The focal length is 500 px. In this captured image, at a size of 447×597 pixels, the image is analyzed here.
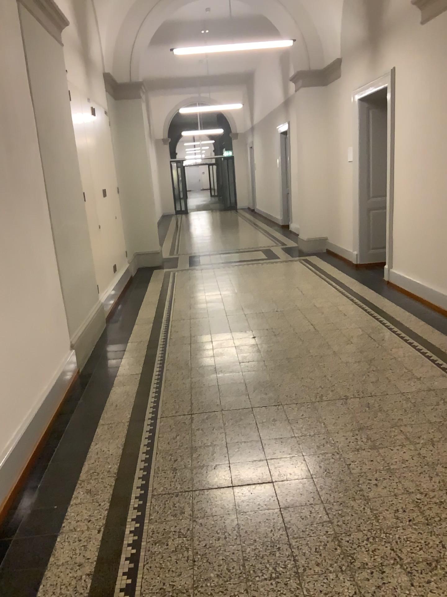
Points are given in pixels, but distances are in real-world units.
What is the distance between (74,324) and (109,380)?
2.34ft

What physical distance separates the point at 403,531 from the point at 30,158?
9.63 ft

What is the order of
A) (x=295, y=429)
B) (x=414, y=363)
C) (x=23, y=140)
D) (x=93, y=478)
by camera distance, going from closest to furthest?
(x=93, y=478)
(x=295, y=429)
(x=23, y=140)
(x=414, y=363)

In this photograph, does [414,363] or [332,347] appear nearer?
[414,363]

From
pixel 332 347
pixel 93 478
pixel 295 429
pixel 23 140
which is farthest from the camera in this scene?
pixel 332 347

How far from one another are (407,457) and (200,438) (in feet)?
3.72

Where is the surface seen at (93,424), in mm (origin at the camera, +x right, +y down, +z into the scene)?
(-821, 840, 3152)

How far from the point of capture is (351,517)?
2.16 metres

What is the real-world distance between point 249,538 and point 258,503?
0.23m

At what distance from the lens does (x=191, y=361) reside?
13.3ft

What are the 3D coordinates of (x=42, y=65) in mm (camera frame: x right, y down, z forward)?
(-1409, -1766, 3875)

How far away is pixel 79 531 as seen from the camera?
7.22 feet

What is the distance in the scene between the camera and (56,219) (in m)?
3.88

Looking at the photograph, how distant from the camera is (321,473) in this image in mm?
2482

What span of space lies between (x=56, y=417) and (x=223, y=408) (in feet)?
3.57

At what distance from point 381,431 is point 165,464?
122cm

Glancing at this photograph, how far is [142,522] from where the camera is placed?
2.22 metres

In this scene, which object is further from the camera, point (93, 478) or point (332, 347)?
point (332, 347)

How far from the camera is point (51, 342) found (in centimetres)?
343

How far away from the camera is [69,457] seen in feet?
9.18

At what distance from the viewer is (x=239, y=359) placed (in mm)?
4031

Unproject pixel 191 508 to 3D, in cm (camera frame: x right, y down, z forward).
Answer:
(-15, 100, 229)
